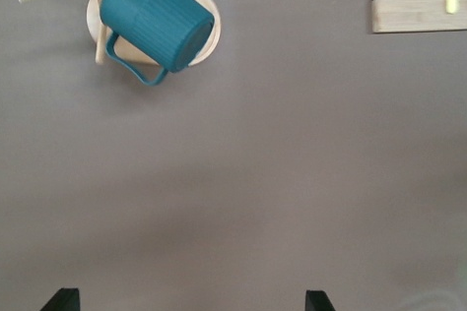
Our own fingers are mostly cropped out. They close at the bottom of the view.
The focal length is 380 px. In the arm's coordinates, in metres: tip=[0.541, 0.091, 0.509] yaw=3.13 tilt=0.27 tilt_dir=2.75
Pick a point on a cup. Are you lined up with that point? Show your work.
Cup: pixel (156, 11)
Where the gripper would land: (138, 137)
Offset right in the image ≈ 0.014 m
Offset up in the image ≈ 0.162 m
Image right, in the arm's axes = (cos(yaw), sin(yaw)) = (cos(3.13), sin(3.13)) = (-1.000, 0.012)
Image up, in the arm's axes = (-sin(yaw), cos(yaw)) = (-0.012, -1.000)
Move = offset right · image right + offset up · image up = 0.014 · (-1.000, 0.012) + 0.162 · (-0.012, -1.000) = (-0.016, -0.162) m
New position = tip + move = (0.541, 0.091) + (-0.016, -0.162) = (0.525, -0.071) m
Distance to move = √((-0.016)² + (-0.162)²) = 0.163 m
Lined up (within 0.02 m)? 0.163 ≥ 0.02, so no
